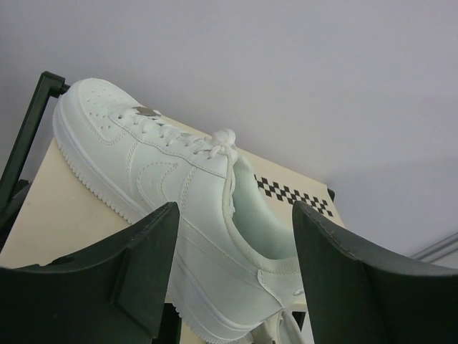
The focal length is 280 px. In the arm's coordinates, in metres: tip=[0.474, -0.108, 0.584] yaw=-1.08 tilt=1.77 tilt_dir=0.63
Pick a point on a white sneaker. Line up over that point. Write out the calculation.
White sneaker: pixel (236, 275)
Going straight down, the gripper lands at: (141, 306)
Offset right in the image ≈ 0.034 m
Offset up in the image ≈ -0.002 m
Image right, in the arm's axes = (cos(yaw), sin(yaw)) = (cos(-1.08), sin(-1.08)) = (0.471, -0.882)
Image up, in the arm's axes = (-sin(yaw), cos(yaw)) = (0.882, 0.471)
Move = offset right · image right + offset up · image up = 0.034 · (0.471, -0.882) + (-0.002) · (0.882, 0.471) = (0.014, -0.031) m
Goal = tip + move = (0.474, -0.108) + (0.014, -0.031) = (0.488, -0.139) m
Length of the move = √(0.014² + (-0.031)²) = 0.034 m
Lined up before the move (within 0.02 m)? 0.034 ≥ 0.02, so no
